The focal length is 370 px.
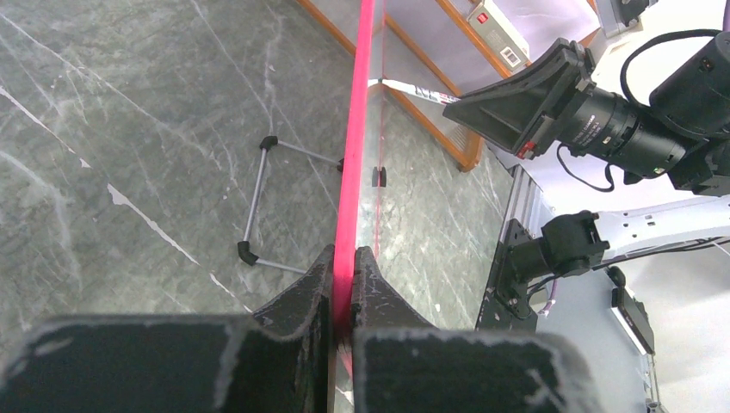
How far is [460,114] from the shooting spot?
1.238 feet

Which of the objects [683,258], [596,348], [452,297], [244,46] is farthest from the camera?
[683,258]

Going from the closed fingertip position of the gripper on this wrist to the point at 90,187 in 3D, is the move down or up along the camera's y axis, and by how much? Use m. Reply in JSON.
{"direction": "up", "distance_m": 0.035}

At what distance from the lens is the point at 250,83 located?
44.8 cm

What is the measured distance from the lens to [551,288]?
0.70 metres

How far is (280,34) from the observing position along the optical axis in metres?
0.52

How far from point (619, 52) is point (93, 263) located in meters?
0.45

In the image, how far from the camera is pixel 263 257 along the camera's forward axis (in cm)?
37.1

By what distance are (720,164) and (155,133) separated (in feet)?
1.68

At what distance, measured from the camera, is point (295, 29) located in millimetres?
542

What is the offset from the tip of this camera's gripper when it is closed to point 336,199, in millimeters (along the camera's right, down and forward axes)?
(-28, -30, 312)

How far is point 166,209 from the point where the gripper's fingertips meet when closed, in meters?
0.25

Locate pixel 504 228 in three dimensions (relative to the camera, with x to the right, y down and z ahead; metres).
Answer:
(0.261, 0.036, 0.690)

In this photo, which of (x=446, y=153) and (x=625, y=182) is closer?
(x=625, y=182)

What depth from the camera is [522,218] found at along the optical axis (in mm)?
749

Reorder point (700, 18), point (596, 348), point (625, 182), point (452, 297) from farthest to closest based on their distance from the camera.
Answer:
point (596, 348) > point (700, 18) > point (452, 297) > point (625, 182)

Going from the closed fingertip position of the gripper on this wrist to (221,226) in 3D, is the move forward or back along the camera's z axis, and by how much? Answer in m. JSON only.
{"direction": "forward", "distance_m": 0.208}

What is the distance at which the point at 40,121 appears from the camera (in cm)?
29.6

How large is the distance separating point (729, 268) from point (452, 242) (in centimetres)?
79.4

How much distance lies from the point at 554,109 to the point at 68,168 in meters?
0.41

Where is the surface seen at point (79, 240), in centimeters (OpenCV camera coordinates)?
(-21.8, 2.4, 28.2)

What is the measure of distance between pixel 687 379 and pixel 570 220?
27.72 inches

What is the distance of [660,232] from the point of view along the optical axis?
1.658 ft

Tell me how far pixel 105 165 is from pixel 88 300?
115 mm

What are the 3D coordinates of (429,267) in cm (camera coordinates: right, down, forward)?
(9.3, 8.2, 52.1)

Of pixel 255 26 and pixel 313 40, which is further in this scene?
pixel 313 40
